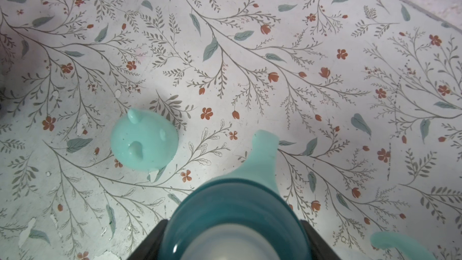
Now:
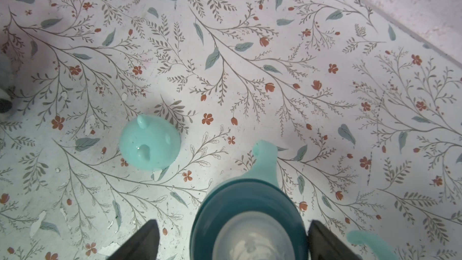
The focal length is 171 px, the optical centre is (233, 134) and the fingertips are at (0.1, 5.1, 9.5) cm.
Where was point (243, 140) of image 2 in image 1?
[246, 135]
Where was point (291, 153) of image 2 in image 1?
[300, 147]
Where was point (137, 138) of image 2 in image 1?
[128, 134]
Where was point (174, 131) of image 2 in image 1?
[170, 127]
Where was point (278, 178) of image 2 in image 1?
[282, 176]
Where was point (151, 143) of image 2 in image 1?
[144, 139]
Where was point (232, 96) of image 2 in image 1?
[232, 88]
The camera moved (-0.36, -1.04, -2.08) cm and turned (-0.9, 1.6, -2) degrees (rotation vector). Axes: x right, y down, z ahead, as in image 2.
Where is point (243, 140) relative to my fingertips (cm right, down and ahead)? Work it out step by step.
In image 1: (246, 135)
Lens distortion: small
With the camera's turn undone = (246, 135) rotated by (0.9, -1.6, 2) degrees = (241, 133)
Parallax in y = 133 - 140 = -7 px, too small to triangulate
Estimated depth ~ 24.7 cm
Right of the camera = (x - centre x) * depth / focal length = (243 - 233) * 24.7 / 171 = 1.4 cm
Down from the camera = (y - centre y) * depth / focal length = (140 - 134) * 24.7 / 171 = 0.9 cm
Offset = (right, down, depth) - fingertips = (1.4, 0.9, 24.7) - (0.1, 5.1, 9.5) = (1.3, -4.2, 15.2) cm
Between the fingers? no
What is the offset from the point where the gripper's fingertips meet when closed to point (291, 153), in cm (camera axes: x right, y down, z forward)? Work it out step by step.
In image 1: (300, 147)
Lens distortion: small
With the camera's turn undone = (300, 147) rotated by (0.9, -1.6, 2) degrees = (294, 146)
Parallax in y = 146 - 153 = -7 px, too small to triangulate
Estimated depth ~ 24.6 cm
Right of the camera = (x - centre x) * depth / focal length = (291 - 233) * 24.6 / 171 = 8.3 cm
Down from the camera = (y - centre y) * depth / focal length = (153 - 134) * 24.6 / 171 = 2.7 cm
Offset = (right, down, depth) - fingertips = (8.3, 2.7, 24.6) - (0.1, 5.1, 9.5) = (8.2, -2.4, 15.1) cm
Between the fingers? no
